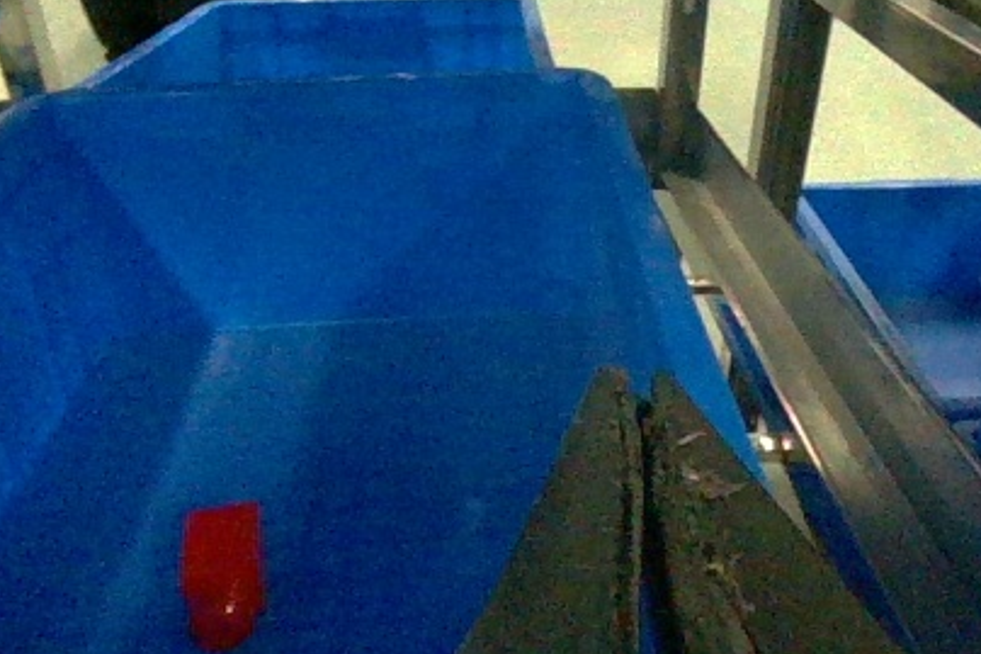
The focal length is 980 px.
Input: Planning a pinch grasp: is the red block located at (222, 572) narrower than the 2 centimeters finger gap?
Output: No.
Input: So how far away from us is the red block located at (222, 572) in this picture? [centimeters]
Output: 40 centimeters.
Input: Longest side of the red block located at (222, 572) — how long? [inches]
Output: 2 inches.
